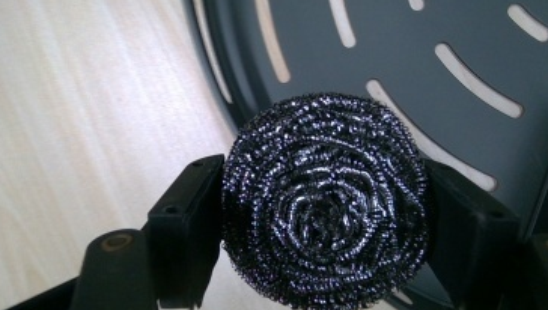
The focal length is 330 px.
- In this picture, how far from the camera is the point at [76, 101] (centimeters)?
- The point at [76, 101] sits about 19.9 centimeters away.
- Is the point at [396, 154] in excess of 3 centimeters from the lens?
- yes
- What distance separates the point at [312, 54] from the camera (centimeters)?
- The point at [312, 54] sits about 17.7 centimeters away.
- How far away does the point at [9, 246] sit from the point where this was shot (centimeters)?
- 21.0 centimeters.
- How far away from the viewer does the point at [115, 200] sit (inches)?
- Somewhere near 7.8 inches.
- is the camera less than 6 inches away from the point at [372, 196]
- yes
